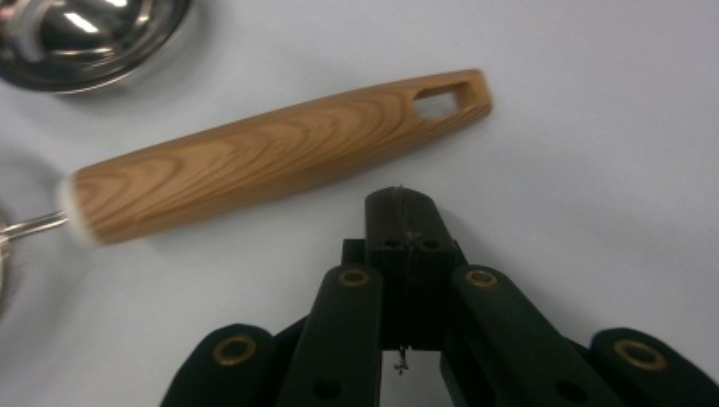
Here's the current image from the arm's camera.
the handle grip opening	0.022 meters
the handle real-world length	0.119 meters
